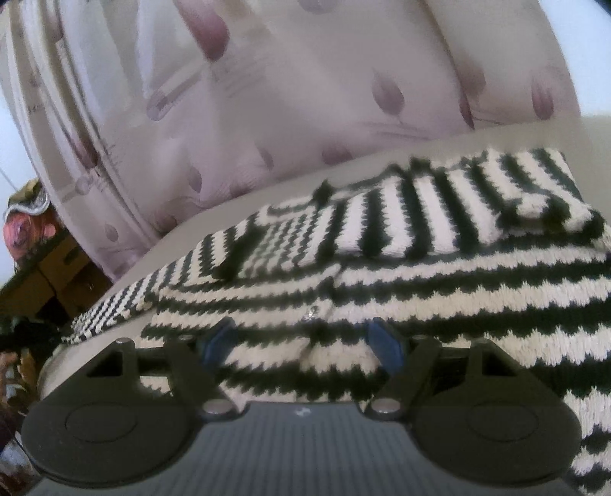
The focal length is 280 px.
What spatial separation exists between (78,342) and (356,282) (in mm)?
523

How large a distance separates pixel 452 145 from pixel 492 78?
0.16 metres

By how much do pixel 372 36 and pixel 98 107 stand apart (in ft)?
2.26

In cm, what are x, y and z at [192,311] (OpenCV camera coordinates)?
(-11.3, 6.4, 26.5)

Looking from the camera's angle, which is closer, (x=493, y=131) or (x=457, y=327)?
(x=457, y=327)

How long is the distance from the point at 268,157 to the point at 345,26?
1.047 ft

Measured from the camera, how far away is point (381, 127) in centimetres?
49.0

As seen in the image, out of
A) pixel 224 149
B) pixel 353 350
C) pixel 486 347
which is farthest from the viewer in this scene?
pixel 224 149

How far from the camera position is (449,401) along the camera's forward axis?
0.05 m

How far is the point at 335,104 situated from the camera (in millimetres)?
483

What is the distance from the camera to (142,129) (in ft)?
2.00

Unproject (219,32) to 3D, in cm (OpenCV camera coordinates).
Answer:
(-15.3, -39.2, 38.9)

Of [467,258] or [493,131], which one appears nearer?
[467,258]

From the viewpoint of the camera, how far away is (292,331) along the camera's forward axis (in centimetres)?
20.1

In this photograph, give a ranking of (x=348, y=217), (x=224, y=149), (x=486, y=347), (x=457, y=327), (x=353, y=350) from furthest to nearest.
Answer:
(x=224, y=149) > (x=348, y=217) > (x=353, y=350) > (x=457, y=327) > (x=486, y=347)

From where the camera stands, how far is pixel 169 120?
0.60 m

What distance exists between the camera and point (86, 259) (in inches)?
34.16

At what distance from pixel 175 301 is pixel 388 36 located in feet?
1.73

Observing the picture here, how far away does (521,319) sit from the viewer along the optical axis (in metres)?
0.13

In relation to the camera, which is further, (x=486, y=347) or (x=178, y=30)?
(x=178, y=30)

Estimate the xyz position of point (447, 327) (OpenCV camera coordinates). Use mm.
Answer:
(86, 48, 152)

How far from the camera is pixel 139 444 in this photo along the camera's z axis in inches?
1.47

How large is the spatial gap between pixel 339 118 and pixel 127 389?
538 mm
